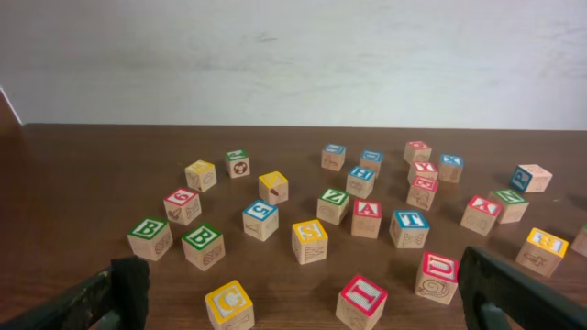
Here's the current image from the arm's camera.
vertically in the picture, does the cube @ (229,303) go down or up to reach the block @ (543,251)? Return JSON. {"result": "up"}
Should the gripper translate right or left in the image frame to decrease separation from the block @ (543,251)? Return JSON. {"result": "right"}
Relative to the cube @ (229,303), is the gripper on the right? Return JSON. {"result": true}
